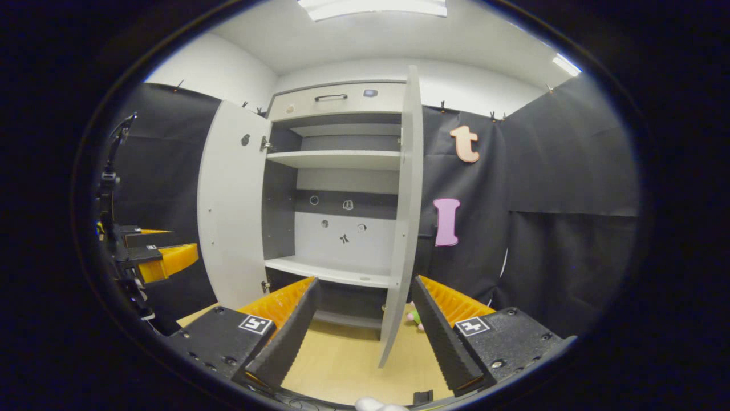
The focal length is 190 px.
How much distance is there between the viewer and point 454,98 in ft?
3.322

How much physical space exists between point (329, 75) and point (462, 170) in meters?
1.467

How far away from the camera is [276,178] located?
686 mm

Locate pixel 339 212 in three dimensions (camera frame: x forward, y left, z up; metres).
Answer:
(0.889, 0.132, -0.012)

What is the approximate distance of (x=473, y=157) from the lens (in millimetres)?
983

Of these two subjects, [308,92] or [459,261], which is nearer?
[308,92]

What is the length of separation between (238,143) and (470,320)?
2.141 feet

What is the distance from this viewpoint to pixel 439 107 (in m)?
1.035

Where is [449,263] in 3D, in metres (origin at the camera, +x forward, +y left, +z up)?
(1.047, -0.540, -0.392)

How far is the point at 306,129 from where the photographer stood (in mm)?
711

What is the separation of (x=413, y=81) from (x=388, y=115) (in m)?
0.306

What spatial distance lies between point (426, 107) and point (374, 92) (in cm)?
76.7

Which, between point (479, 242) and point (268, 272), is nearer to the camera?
point (268, 272)

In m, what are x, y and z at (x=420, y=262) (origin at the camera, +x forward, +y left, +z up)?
(1.075, -0.344, -0.375)

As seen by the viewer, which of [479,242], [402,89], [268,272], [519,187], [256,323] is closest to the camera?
[256,323]

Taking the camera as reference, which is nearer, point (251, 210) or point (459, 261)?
point (251, 210)

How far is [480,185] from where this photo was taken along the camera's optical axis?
3.236 feet

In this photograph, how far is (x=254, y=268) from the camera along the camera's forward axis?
1.805 ft

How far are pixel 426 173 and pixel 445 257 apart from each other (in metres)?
0.611

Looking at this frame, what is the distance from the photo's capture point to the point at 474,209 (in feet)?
3.317

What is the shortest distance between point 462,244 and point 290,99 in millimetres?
1268

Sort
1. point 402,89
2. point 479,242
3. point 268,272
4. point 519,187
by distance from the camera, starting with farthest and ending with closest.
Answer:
point 479,242 > point 519,187 > point 268,272 > point 402,89

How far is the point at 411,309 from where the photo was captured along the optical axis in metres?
0.850
